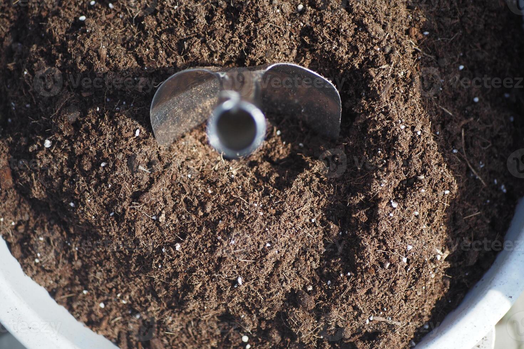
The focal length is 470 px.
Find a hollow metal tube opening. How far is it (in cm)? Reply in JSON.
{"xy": [236, 129], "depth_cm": 20.9}
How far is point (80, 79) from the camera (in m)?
0.18
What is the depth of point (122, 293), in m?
0.18
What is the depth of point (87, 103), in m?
0.18
